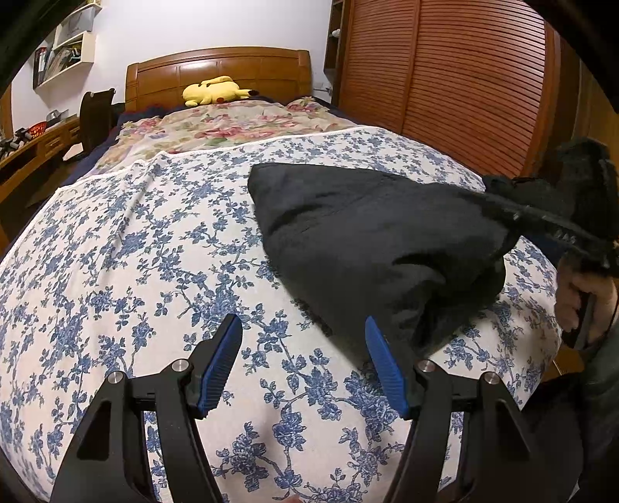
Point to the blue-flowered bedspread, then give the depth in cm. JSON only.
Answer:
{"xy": [128, 255], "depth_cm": 27.5}

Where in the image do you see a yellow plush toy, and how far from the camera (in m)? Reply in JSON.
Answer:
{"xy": [217, 91], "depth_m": 1.231}

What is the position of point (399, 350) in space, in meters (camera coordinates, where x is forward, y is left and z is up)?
(0.085, -0.038, -0.036)

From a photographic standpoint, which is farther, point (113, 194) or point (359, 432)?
point (113, 194)

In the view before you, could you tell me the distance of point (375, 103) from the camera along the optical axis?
1132mm

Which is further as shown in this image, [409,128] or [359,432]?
[409,128]

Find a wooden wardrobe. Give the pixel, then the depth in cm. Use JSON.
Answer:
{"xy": [445, 77], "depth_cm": 65.5}

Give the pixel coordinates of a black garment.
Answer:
(371, 240)

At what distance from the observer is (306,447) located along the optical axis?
5.21 inches

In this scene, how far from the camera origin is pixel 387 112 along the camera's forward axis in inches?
42.01

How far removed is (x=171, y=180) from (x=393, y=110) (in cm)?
113.3

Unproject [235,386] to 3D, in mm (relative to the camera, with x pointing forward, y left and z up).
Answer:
(167, 54, -101)

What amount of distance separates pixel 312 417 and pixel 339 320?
0.082m

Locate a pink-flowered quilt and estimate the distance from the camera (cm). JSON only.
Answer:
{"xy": [232, 124], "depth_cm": 99.2}

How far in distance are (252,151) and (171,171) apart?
0.243 m

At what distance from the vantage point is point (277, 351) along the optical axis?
0.198 meters

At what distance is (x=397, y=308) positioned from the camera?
0.516 ft

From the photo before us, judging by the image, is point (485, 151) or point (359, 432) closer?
point (359, 432)

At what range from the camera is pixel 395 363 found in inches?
3.07

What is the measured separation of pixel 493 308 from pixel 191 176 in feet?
2.088

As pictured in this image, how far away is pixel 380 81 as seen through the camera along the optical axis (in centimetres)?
102.6

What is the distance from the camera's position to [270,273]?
0.902ft

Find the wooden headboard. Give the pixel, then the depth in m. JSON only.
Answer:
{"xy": [219, 70], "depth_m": 1.272}
